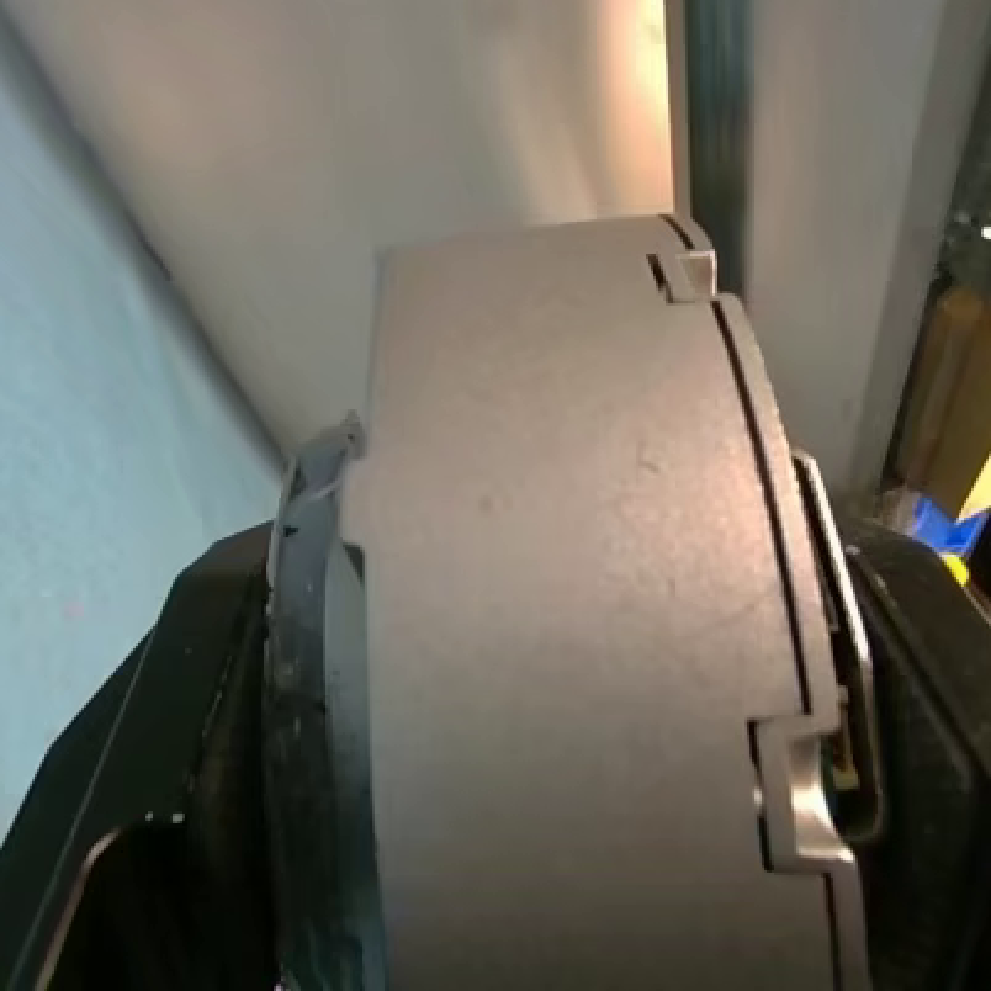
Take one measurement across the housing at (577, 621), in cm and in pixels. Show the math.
True span ≈ 3.1 cm
Edges: (368, 644), (821, 595)
Span in pixels = sqrt((821 - 368)^2 + (644 - 595)^2) = 456 px
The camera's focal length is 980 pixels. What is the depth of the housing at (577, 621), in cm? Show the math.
Depth = focal length * true span / span in pixels = 980 * 3.1 / 456 = 6.7 cm
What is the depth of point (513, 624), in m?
0.06
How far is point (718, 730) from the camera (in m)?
0.06
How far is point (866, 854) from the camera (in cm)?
6.9
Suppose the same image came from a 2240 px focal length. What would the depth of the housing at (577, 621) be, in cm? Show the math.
Depth = focal length * true span / span in pixels = 2240 * 3.1 / 456 = 15.2 cm
